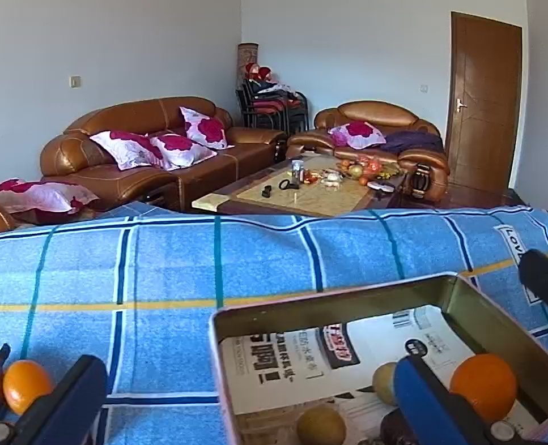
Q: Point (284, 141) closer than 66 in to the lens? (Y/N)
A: N.
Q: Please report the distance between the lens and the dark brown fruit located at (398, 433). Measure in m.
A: About 0.146 m.
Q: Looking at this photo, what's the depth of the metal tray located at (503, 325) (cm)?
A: About 20.0 cm.
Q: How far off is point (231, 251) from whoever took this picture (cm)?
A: About 27.5 cm.
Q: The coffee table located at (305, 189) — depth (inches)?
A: About 65.1 in.
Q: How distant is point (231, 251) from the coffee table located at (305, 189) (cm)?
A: About 140.1 cm.
